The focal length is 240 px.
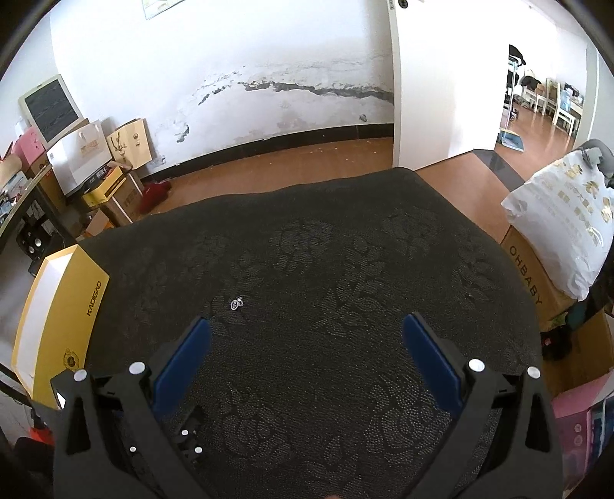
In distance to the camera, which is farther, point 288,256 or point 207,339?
point 288,256

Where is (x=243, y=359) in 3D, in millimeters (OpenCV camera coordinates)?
(-74, 123, 241)

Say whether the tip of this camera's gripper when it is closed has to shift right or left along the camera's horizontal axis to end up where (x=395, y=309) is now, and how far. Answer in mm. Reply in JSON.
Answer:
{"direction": "right", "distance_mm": 100}

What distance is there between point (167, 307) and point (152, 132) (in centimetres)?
162.6

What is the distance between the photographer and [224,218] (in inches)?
15.93

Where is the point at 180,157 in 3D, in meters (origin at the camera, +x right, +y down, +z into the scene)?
(-0.952, -0.700, 1.463)

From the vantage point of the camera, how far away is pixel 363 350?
230 mm

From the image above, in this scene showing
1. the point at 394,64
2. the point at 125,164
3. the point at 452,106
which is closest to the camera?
the point at 394,64

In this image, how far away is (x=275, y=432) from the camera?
18.6 cm

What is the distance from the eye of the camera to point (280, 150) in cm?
151.2

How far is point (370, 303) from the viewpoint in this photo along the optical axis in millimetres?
264

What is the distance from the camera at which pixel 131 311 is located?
304mm

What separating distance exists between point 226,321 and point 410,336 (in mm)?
236

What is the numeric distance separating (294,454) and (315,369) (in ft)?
0.323

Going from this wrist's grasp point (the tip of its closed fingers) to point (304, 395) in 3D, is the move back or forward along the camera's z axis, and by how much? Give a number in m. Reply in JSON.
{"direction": "forward", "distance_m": 0.079}

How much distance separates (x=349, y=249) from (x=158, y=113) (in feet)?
5.467

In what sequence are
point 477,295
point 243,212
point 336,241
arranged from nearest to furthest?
point 477,295 → point 336,241 → point 243,212

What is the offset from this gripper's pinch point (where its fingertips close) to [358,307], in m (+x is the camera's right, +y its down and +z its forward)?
(0.058, 0.028, 0.134)

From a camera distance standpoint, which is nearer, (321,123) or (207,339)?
(207,339)

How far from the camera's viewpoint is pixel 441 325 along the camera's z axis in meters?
0.229

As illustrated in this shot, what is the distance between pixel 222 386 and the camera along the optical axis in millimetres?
222

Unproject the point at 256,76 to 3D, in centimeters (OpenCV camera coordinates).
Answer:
(-31.3, -105.3, 110.2)

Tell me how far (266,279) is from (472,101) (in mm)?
1519

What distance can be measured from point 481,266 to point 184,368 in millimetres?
347

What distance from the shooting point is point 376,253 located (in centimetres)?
30.6

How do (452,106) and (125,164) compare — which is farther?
(125,164)

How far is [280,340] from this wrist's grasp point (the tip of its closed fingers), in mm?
141
